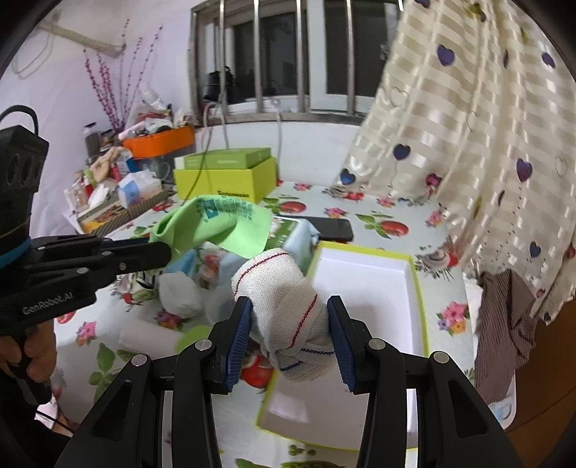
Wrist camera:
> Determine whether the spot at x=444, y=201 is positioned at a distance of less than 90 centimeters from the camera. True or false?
true
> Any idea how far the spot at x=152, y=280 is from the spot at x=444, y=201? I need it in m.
approx. 0.637 meters
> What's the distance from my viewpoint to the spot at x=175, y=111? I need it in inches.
approx. 26.2 inches
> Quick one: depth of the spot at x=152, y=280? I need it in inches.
approx. 10.4 inches
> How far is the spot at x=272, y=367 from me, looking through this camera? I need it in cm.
approx. 20.8 centimeters
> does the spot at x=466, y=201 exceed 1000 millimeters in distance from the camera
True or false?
false
